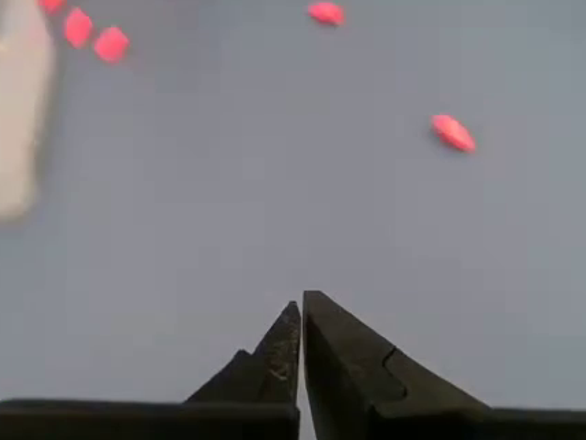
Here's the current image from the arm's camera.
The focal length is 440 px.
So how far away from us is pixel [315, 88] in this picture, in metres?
approximately 0.321 meters

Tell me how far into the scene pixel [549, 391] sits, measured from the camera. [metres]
approximately 0.226 meters

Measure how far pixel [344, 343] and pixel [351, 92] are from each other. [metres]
approximately 0.268 meters

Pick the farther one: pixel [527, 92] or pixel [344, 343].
pixel [527, 92]

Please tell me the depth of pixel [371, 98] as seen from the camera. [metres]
approximately 0.317 meters

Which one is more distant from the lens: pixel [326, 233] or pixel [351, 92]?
pixel [351, 92]

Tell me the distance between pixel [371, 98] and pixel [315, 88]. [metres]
approximately 0.040 meters

